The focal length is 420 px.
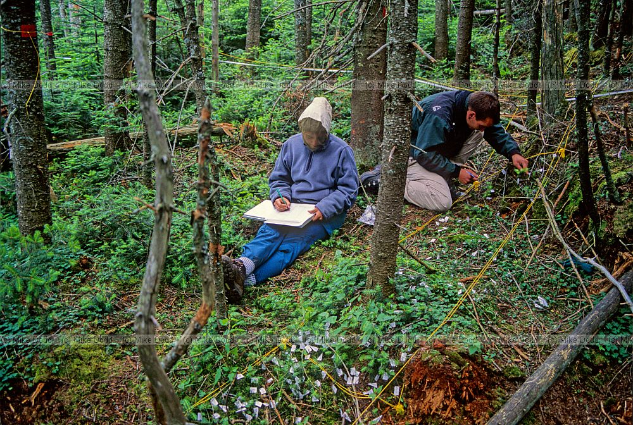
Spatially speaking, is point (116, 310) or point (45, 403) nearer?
point (45, 403)

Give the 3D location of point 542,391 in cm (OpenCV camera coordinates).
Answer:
(150, 119, 276)

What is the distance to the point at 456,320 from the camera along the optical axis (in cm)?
326

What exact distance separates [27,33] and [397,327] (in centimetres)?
433

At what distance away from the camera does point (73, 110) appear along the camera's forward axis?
26.0 ft

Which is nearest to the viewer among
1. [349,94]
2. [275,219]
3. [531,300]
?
[531,300]

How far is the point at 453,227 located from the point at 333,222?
1363mm

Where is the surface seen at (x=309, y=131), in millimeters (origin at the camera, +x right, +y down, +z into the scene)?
(-82, -915, 4680)

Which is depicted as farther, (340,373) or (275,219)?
(275,219)

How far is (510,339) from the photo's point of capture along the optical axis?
10.6 ft

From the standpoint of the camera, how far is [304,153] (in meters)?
4.96

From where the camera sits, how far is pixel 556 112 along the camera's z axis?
5086mm

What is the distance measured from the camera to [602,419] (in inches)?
108

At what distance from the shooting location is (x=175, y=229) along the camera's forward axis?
4.71 m

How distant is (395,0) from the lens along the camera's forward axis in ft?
9.21

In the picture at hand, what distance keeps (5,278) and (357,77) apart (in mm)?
4240

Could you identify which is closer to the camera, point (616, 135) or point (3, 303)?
point (3, 303)

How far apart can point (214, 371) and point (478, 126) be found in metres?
3.75

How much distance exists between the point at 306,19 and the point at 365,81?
223 inches

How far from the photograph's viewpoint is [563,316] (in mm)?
3436

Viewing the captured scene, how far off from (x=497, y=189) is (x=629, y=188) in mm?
1428

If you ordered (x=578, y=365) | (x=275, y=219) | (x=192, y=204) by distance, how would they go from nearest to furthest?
(x=578, y=365)
(x=275, y=219)
(x=192, y=204)

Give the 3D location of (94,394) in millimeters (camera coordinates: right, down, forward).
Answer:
(-1735, 1423, 3254)
